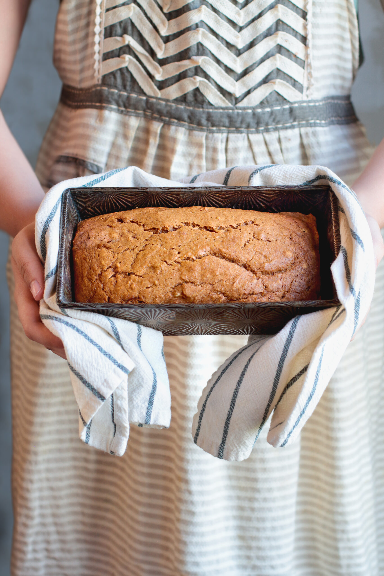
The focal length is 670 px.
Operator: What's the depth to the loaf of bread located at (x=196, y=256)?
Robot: 57.6 cm
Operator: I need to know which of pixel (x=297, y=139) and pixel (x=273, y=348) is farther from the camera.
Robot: pixel (x=297, y=139)
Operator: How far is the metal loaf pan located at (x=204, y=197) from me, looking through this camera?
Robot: 60.8 cm
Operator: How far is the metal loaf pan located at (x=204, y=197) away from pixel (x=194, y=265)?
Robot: 7.3 cm
